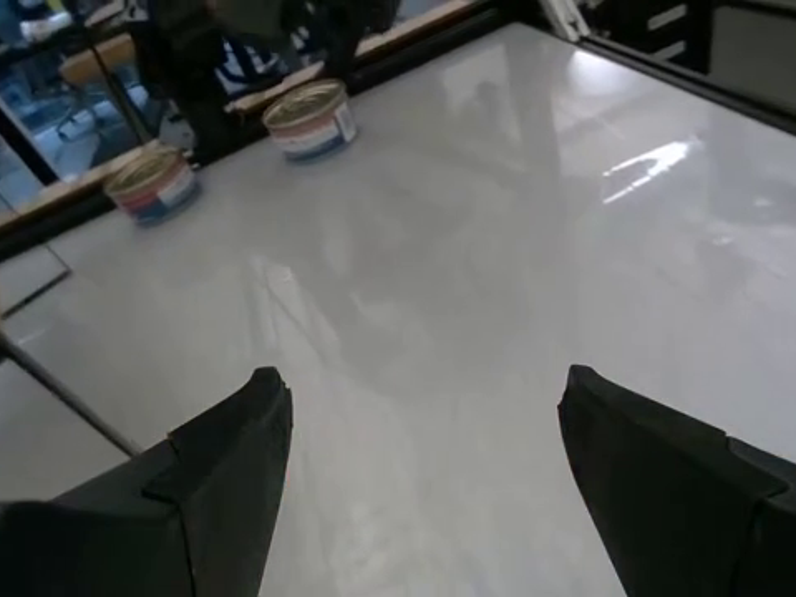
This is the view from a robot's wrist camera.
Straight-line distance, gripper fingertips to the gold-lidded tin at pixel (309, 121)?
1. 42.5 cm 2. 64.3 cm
1

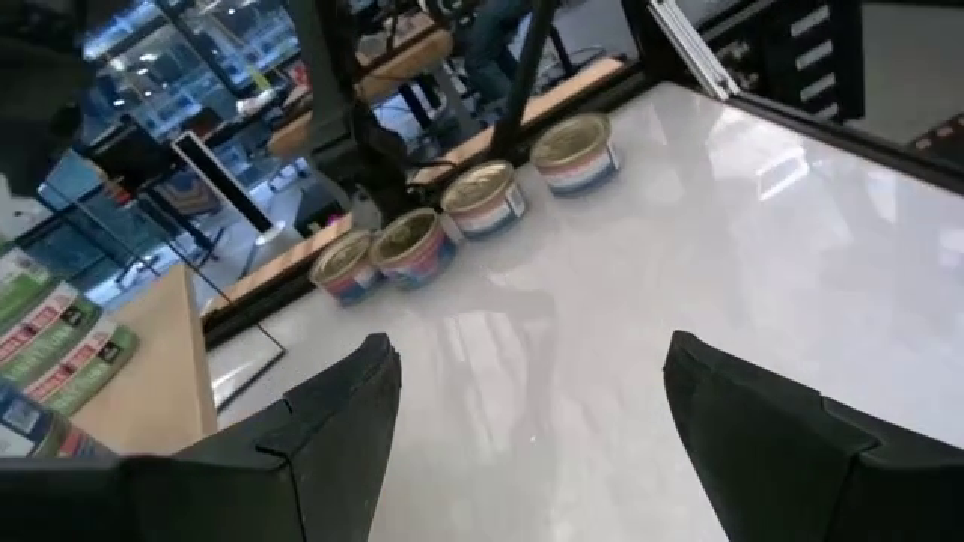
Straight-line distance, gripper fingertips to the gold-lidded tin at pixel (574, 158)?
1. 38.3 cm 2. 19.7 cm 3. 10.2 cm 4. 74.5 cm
1

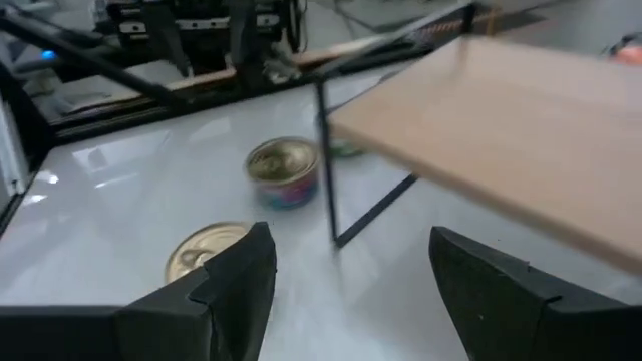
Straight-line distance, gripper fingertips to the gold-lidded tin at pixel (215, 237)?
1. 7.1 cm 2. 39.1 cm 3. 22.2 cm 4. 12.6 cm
3

